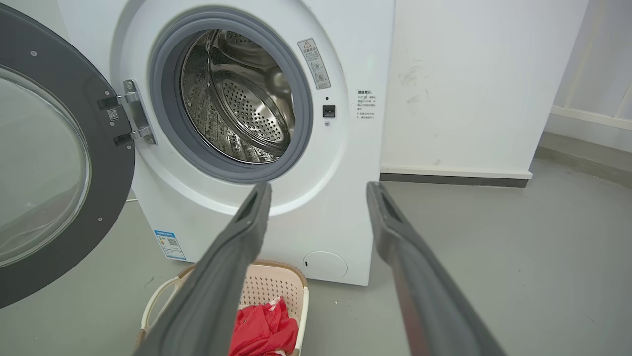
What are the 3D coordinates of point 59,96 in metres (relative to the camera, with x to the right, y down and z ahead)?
(-0.428, -0.136, 0.395)

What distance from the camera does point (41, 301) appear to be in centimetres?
68.0

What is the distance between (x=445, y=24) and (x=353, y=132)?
2.294 feet

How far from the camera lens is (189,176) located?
592 mm

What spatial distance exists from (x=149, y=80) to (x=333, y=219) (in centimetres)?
48.5

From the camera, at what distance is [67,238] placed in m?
0.429

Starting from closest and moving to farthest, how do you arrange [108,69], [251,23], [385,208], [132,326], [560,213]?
1. [385,208]
2. [251,23]
3. [108,69]
4. [132,326]
5. [560,213]

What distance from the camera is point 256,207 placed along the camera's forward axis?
97mm

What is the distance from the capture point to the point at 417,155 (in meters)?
1.060

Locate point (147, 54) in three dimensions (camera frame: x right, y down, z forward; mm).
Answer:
(-323, -238, 469)

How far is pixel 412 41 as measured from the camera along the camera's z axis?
2.841 ft

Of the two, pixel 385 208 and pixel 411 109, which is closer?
pixel 385 208

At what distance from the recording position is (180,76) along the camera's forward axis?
0.545 m

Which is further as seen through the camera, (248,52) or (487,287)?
(248,52)

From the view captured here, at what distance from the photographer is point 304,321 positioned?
0.439 meters

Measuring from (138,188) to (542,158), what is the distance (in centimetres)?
180.6

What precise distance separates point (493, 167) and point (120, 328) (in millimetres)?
1402

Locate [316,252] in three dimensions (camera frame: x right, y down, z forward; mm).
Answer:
(9, 193, 619)

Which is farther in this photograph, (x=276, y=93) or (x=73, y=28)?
(x=276, y=93)

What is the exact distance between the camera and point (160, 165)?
23.33 inches

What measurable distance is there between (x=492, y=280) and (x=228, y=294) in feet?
2.790

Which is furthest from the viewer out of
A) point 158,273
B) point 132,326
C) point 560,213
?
point 560,213

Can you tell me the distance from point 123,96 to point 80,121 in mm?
97
